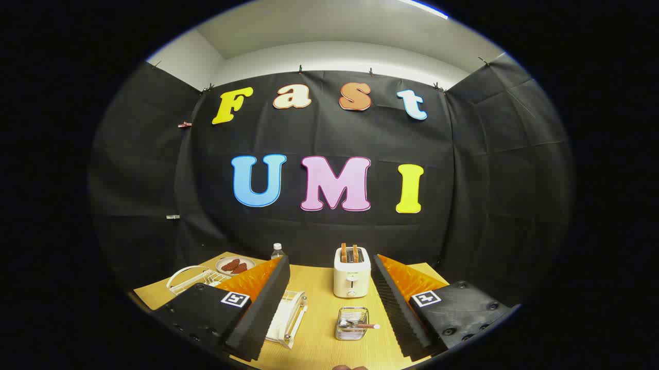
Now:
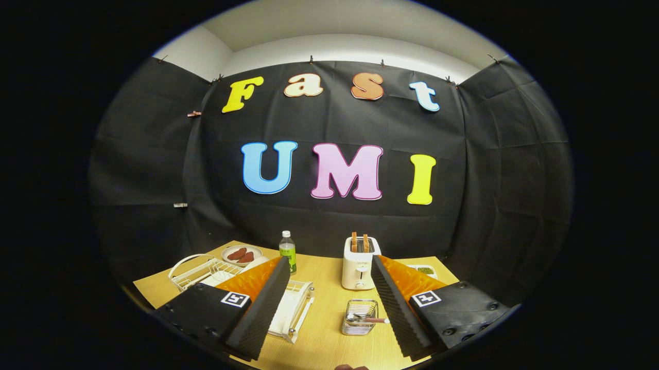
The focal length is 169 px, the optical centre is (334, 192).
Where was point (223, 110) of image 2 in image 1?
[213, 121]
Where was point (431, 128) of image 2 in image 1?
[419, 137]
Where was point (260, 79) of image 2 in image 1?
[250, 90]
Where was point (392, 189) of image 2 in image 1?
[380, 200]
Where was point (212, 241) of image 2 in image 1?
[205, 252]
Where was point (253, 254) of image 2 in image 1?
[246, 265]
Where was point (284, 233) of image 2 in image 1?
[275, 245]
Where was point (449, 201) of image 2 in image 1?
[437, 208]
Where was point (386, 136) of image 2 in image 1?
[374, 147]
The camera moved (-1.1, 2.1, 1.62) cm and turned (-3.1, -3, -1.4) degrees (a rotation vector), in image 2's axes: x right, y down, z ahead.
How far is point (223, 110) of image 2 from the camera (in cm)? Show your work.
In image 1: (213, 121)
Lens distortion: too large to triangulate
Estimated depth: about 80.8 cm
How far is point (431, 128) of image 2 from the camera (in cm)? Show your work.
In image 1: (419, 137)
Lens distortion: too large to triangulate
Estimated depth: about 79.4 cm
